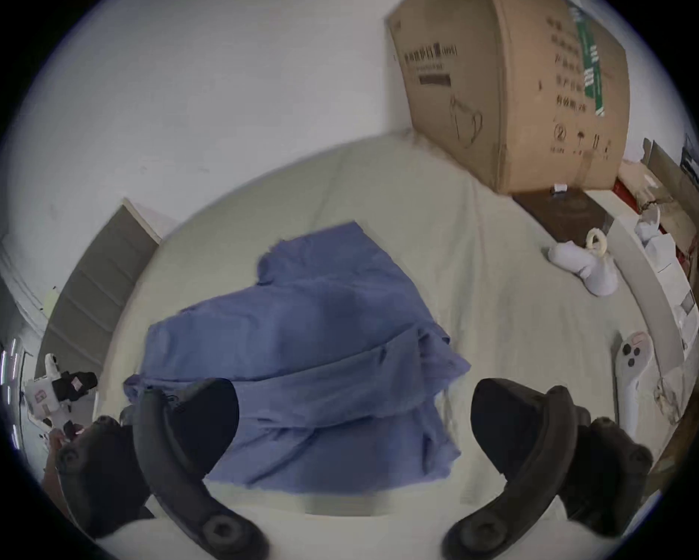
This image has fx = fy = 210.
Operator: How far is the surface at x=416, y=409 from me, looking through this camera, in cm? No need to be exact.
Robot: 17 cm
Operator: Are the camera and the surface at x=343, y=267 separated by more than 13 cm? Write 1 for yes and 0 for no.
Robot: 1
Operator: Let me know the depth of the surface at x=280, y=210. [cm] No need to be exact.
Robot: 51 cm
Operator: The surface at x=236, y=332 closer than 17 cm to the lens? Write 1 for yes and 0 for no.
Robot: 0
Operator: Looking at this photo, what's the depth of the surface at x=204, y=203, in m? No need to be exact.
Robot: 0.88 m
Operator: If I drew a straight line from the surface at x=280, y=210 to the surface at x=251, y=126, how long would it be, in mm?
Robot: 518 mm
